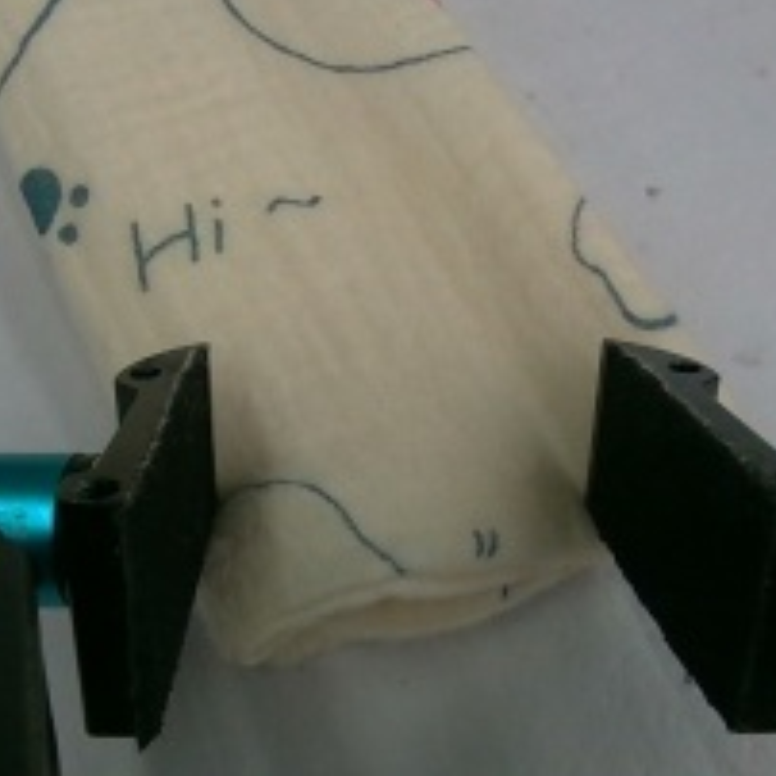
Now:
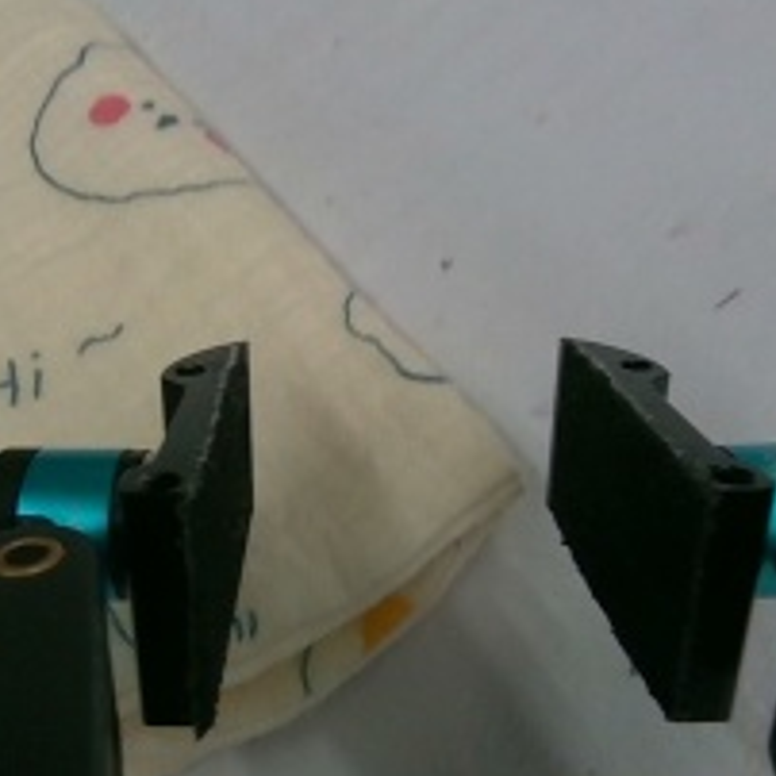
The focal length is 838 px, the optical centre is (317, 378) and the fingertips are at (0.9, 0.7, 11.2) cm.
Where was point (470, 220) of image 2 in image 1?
[683, 154]
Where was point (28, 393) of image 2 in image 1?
[209, 247]
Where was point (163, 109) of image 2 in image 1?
out of view
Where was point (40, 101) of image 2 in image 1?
out of view
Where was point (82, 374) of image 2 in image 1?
[271, 235]
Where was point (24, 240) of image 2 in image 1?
[204, 74]
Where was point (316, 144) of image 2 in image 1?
[522, 35]
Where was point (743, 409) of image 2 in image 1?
out of view
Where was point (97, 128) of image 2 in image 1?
out of view
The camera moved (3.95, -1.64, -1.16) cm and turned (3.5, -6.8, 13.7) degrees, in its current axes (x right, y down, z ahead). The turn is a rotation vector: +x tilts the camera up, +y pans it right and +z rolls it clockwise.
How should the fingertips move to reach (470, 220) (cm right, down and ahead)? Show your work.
Match in image 1: (683, 154)
Lens distortion: small
With the camera's turn undone = (683, 154) rotated by (-3.5, 6.8, -13.7) degrees = (738, 102)
Parallax in x = 738 - 470 = 268 px
Pixels from centre = 738 - 317 = 421 px
Depth = (focal length × move right - pixels from centre × move ahead) / parallax = (838 × 3.95 - 421 × (-1.16)) / 268 = (3310.1 - (-488.36)) / 268 = 3798.46 / 268 = 14.2 cm
Right of the camera = (x - centre x) × depth / focal length = (470 - 317) × 14.2 / 838 = 2.6 cm
Down from the camera = (y - centre y) × depth / focal length = (220 - 378) × 14.2 / 838 = -2.7 cm
From the fingertips = (right, down, depth) - fingertips = (2.6, -2.7, 14.2) - (0.9, 0.7, 11.2) = (1.7, -3.4, 3.0) cm
Is that point where the fingertips would close? no
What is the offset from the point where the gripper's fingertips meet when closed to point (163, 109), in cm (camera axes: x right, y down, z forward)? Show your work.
Match in image 1: out of view, so can't triangulate
Depth by eye ≈ 15.0 cm
Right of the camera = (x - centre x) × depth / focal length = (163 - 317) × 15.0 / 838 = -2.8 cm
Down from the camera = (y - centre y) × depth / focal length = (109 - 378) × 15.0 / 838 = -4.8 cm
From the fingertips = (right, down, depth) - fingertips = (-2.8, -4.8, 15.0) - (0.9, 0.7, 11.2) = (-3.7, -5.5, 3.8) cm
Is that point where the fingertips would close? no
